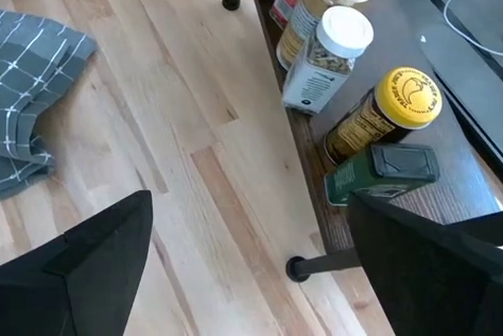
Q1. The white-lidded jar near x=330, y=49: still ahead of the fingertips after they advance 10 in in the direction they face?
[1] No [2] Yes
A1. 1

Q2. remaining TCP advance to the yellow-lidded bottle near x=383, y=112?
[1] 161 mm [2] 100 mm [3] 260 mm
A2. 1

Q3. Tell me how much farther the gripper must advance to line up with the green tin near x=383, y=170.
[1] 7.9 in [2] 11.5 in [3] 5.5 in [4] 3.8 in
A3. 3

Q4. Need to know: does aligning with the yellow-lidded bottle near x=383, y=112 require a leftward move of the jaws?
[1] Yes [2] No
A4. 2

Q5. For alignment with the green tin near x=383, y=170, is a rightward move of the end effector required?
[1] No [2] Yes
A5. 2

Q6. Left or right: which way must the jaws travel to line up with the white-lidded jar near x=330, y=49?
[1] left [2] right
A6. 2

